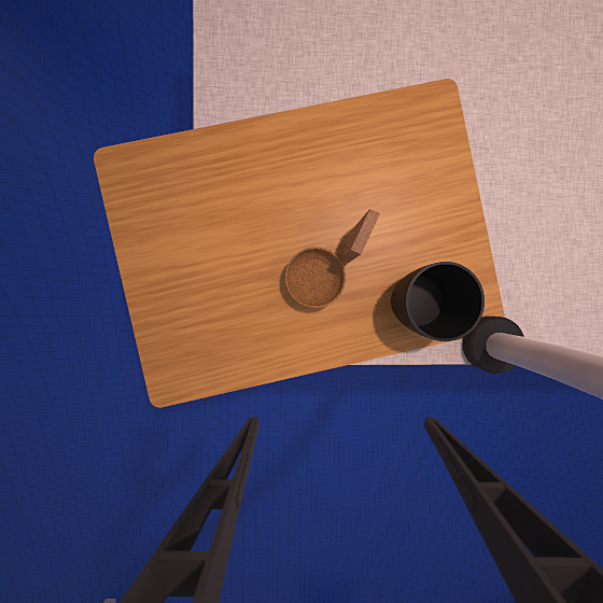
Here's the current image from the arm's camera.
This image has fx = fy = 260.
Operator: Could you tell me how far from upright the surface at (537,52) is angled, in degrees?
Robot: 90
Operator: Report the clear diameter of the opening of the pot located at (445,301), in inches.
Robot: 4
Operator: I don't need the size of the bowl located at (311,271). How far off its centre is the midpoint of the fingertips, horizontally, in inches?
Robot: 3
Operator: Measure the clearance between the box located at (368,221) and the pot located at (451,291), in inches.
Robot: 3
